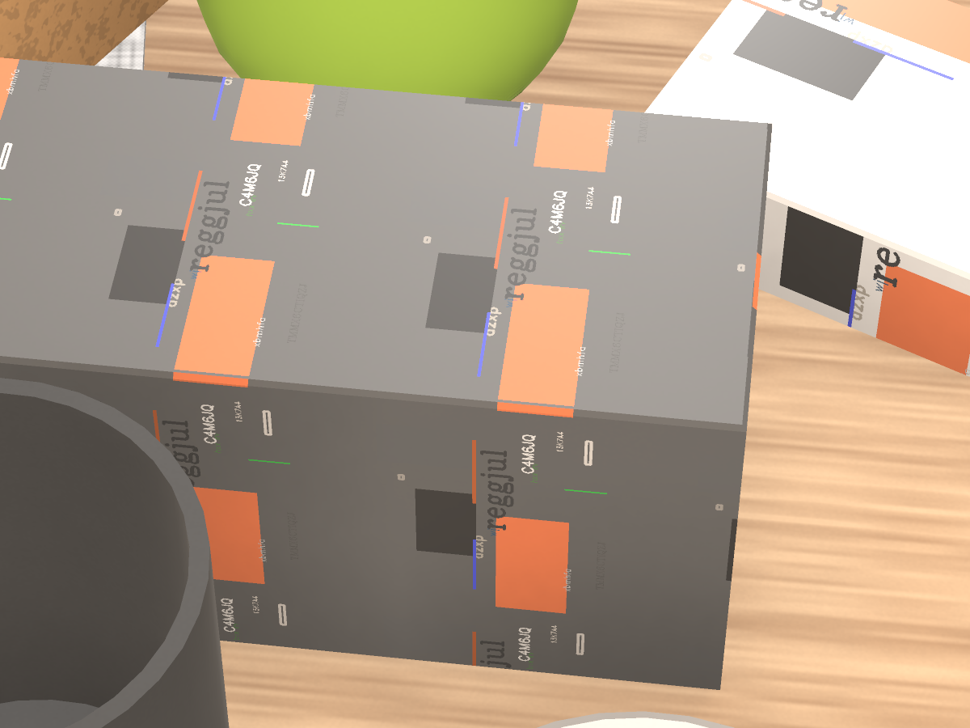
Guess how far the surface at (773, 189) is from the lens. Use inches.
23.4 in
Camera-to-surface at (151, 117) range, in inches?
21.2 in
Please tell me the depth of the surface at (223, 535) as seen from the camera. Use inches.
20.9 in
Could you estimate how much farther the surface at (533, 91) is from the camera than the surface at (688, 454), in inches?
5.9 in
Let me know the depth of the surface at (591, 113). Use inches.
21.3 in
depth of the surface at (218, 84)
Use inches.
21.5 in
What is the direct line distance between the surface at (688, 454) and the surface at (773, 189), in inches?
4.3 in
